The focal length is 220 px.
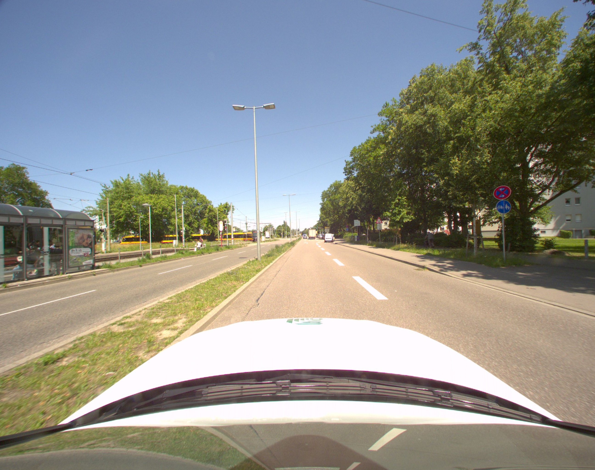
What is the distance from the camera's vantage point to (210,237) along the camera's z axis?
70.8 m

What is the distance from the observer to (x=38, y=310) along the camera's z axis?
5.36m

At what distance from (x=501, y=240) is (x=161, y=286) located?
19.6 m

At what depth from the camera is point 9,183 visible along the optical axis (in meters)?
54.2

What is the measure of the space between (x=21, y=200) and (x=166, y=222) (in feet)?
121

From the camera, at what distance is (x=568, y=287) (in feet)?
19.1

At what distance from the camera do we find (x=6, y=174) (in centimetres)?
5383

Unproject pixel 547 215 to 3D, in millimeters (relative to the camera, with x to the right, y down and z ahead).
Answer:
(34346, -2549, 31140)

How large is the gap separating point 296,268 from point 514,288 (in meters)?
7.38

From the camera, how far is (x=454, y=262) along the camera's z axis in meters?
10.5

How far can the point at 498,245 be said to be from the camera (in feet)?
49.3

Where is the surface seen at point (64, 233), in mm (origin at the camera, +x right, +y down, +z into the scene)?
(-10797, -33, 10141)

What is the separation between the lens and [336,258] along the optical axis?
14890 millimetres

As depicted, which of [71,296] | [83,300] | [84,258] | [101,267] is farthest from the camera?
[101,267]

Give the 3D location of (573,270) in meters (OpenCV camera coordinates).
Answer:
(9.47, 1.26, 7.74)

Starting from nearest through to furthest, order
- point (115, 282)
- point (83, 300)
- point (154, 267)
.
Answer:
point (83, 300)
point (115, 282)
point (154, 267)

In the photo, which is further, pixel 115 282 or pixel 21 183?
pixel 21 183

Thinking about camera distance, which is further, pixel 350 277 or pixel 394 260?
pixel 394 260

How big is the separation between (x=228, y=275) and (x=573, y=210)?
178 ft

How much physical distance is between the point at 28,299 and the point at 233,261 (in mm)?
8910

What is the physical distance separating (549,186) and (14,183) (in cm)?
9624

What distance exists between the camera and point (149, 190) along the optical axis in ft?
199
